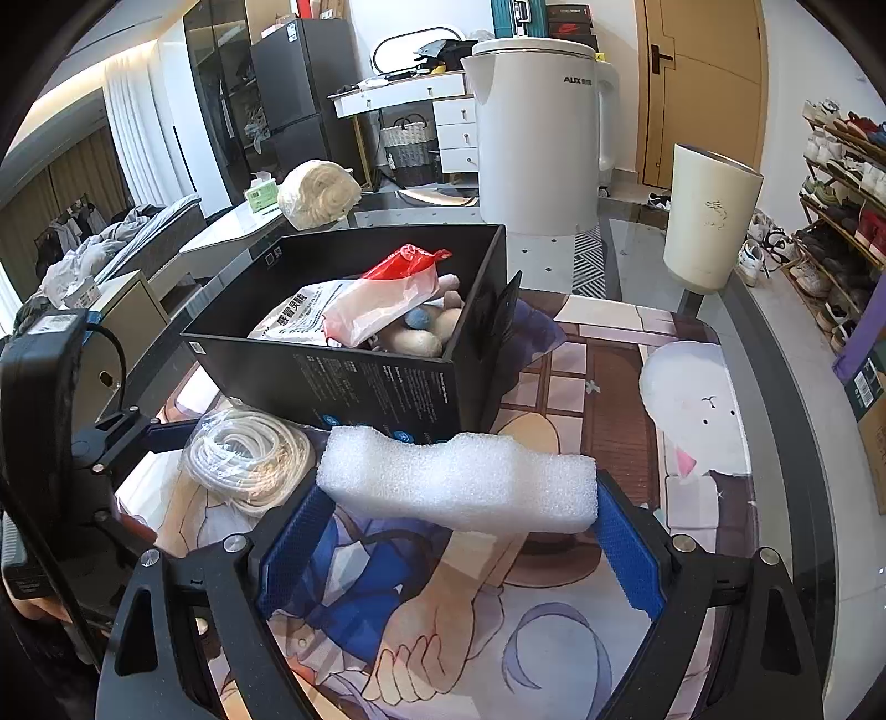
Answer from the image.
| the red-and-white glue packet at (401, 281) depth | 138 millimetres |
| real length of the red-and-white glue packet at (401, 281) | 63 millimetres |
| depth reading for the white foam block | 93 millimetres |
